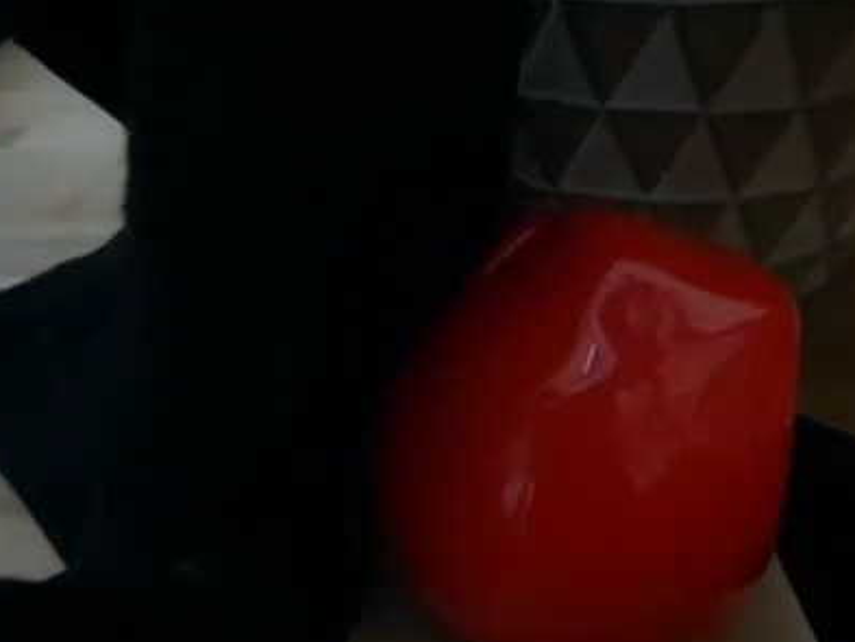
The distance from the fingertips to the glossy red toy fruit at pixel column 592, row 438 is 4 centimetres.
